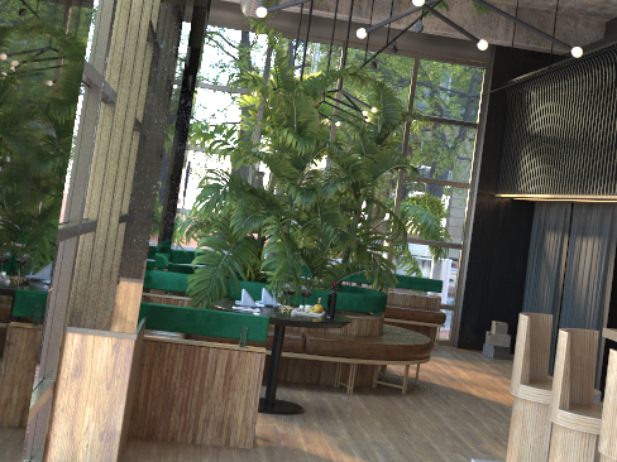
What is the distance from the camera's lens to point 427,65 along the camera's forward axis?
14.8 meters

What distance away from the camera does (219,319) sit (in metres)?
7.44

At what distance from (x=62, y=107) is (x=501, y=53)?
12.9m

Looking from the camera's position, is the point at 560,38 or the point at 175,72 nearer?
the point at 175,72

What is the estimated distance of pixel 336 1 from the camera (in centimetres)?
1355

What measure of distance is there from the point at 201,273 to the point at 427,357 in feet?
7.52

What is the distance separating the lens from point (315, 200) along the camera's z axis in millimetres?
10324

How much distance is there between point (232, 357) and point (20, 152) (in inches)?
223

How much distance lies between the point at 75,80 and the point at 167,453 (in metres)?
5.04

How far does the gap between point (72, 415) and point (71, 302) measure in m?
0.61

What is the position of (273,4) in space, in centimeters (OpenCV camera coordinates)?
(-35, -228, 1123)

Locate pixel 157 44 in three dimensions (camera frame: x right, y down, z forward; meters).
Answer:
(-0.84, -1.05, 6.32)

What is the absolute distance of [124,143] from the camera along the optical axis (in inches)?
249

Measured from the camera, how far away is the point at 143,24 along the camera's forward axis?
631 centimetres

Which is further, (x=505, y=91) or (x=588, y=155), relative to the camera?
(x=505, y=91)

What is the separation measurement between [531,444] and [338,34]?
883 cm

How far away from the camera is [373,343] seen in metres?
10.0

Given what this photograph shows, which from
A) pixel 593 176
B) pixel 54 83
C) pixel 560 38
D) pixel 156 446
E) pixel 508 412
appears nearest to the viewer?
pixel 54 83

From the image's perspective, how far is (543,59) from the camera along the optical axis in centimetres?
1465

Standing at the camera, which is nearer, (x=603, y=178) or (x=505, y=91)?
(x=603, y=178)

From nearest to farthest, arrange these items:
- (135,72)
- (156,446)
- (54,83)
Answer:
1. (54,83)
2. (135,72)
3. (156,446)

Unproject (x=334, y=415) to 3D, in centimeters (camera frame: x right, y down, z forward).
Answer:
(22, 143, 895)

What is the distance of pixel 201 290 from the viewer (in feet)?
33.1
